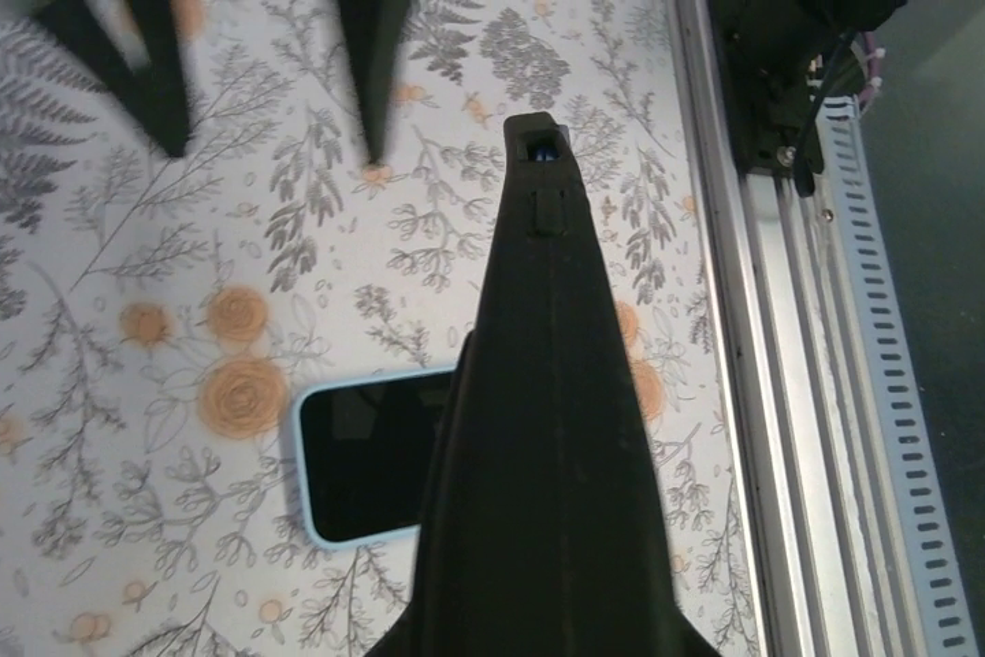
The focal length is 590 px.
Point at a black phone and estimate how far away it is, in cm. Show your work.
Position in the image: (367, 420)
Opposite edges: (369, 379), (387, 539)
Size in pixels = √((387 - 369)² + (539 - 379)²) = 161 px
Actual size ≈ 7.4 cm
Distance from the camera = focal length · actual size / size in pixels = 590 · 7.4 / 161 = 27.1 cm
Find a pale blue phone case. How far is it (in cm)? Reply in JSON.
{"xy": [315, 537], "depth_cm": 26.0}
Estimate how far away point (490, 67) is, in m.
0.369
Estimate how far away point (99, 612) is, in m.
0.239
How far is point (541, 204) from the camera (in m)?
0.084
